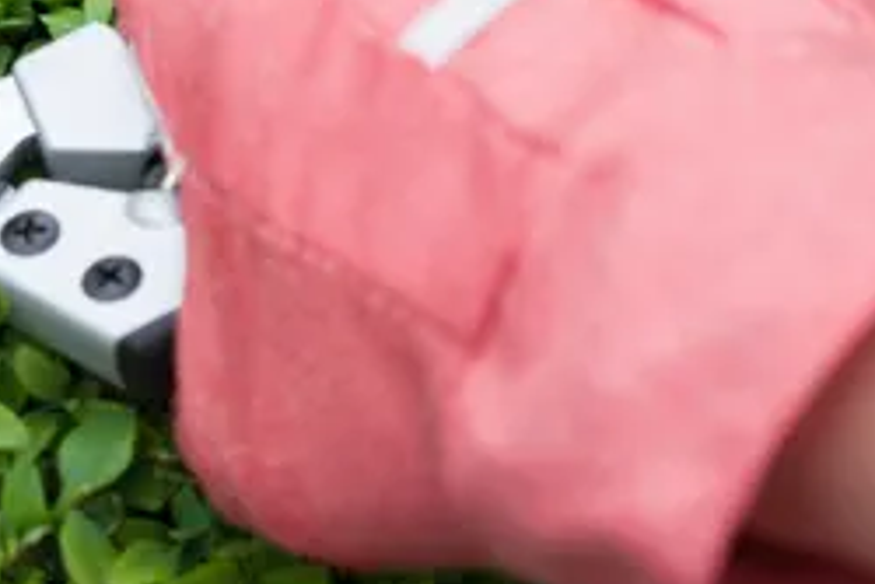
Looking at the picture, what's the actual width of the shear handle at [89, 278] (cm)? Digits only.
2
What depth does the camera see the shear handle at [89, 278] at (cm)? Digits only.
47
